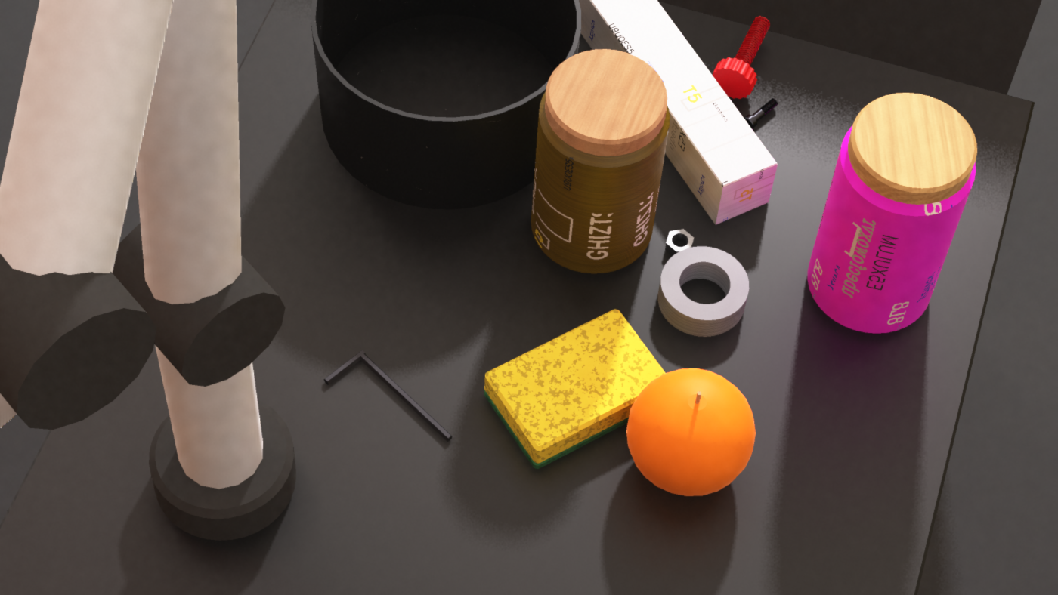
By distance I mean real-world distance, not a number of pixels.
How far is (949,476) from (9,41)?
117.4 centimetres

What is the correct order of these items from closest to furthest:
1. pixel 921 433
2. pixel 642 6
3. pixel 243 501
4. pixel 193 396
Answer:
pixel 193 396, pixel 243 501, pixel 921 433, pixel 642 6

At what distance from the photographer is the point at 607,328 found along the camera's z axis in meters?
1.26

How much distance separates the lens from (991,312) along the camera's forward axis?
225.9 cm

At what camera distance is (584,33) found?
55.81 inches

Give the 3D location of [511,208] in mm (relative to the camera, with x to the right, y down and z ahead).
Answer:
(-11, -58, 1341)

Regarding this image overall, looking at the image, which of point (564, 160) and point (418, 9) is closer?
point (564, 160)

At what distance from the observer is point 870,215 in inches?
47.25

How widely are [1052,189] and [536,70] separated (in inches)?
44.15

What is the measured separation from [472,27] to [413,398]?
0.964ft

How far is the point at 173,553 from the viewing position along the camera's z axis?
1196 mm

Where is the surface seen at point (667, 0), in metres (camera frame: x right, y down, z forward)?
(0.132, -0.282, 1.972)

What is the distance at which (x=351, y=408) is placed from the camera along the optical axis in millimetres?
1254

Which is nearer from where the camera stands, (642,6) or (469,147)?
(469,147)

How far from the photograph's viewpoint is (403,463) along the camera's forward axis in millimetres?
1235

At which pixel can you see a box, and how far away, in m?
(695,106), 1.339 m

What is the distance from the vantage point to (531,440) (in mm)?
1220

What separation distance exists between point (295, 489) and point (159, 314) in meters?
0.22

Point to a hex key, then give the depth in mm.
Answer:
(392, 386), 1259 mm
